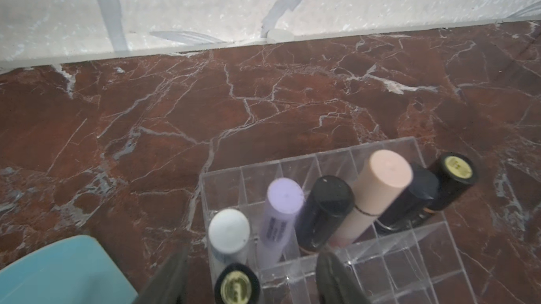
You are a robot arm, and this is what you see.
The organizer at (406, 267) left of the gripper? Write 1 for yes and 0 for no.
0

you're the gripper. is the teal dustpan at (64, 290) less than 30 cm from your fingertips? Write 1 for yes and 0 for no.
1

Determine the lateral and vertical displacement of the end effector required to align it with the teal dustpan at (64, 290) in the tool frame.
12.2 cm left, 8.6 cm down

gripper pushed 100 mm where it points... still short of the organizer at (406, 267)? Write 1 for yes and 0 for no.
0

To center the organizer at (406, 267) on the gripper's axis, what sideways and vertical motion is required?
11.3 cm right, 9.2 cm down

